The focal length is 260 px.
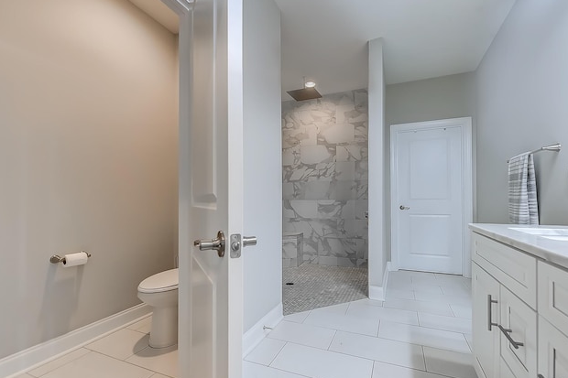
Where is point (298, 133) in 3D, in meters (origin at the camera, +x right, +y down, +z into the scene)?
(0.24, -0.93, 4.34)

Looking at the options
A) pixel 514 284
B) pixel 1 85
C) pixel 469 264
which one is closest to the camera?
pixel 514 284

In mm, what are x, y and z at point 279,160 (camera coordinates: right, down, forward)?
(-36, -253, 2310)

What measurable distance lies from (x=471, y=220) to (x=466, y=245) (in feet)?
1.12

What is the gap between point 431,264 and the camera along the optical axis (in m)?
3.58

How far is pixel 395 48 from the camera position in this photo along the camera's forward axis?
281cm

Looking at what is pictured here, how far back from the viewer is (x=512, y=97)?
2.22 meters

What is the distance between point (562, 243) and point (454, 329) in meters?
1.66

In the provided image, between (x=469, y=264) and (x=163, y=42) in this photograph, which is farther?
(x=469, y=264)

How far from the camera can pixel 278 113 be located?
2.27 metres

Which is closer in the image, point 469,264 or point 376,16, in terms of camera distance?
point 376,16

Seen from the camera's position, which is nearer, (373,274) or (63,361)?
(63,361)

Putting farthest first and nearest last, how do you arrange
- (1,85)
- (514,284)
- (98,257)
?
(98,257), (1,85), (514,284)

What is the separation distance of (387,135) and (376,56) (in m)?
1.32

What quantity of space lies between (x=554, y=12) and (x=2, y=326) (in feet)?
12.4

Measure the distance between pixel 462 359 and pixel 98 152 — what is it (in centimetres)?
292

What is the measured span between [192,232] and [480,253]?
140cm

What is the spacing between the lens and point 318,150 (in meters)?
4.23

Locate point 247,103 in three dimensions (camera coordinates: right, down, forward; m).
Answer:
(-0.25, -0.59, 1.81)

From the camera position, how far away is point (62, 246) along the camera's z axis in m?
1.79

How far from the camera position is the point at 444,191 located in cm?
349

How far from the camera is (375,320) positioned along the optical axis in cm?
218

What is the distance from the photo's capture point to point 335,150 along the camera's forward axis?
4.11m
